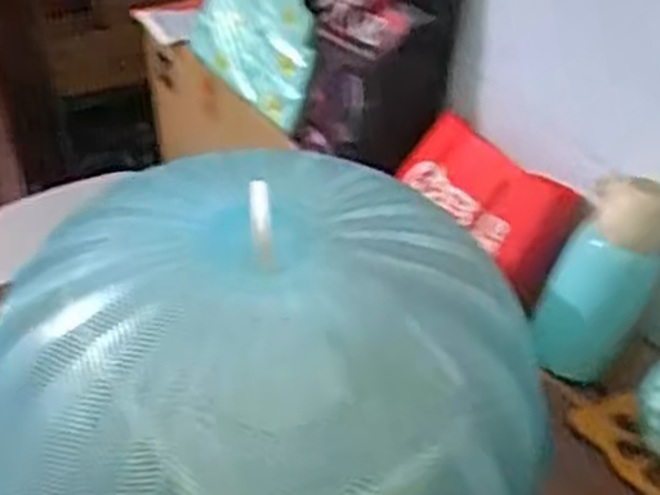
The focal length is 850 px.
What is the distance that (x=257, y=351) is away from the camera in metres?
0.621

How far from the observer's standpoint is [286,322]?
63.0 centimetres

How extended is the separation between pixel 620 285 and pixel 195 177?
39.3 cm

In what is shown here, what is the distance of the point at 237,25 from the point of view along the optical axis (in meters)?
1.196

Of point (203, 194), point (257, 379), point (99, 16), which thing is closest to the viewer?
point (257, 379)

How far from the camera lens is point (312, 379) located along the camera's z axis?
63.1 cm

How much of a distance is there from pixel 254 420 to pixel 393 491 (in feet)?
0.391

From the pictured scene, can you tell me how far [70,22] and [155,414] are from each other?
898 millimetres

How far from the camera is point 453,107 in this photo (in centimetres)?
99.0

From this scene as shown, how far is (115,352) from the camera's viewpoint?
0.610 m

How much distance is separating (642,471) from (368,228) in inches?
12.67

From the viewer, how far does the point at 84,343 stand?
612 mm

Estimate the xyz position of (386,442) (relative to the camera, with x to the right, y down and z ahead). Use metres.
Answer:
(0.042, 0.148, 0.639)

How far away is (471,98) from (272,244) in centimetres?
42.9

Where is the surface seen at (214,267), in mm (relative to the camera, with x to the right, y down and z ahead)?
(-87, 15, 638)

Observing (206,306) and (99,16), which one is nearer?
(206,306)

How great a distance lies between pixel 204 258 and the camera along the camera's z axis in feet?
2.106

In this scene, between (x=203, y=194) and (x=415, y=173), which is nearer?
(x=203, y=194)

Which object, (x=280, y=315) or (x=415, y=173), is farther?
(x=415, y=173)

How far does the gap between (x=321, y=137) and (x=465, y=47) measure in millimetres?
206

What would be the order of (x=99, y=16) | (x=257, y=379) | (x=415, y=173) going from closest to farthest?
(x=257, y=379) → (x=415, y=173) → (x=99, y=16)

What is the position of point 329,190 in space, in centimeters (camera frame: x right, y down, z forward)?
(-0.1, -4.8, 71.2)

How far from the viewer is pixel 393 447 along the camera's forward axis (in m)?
0.640
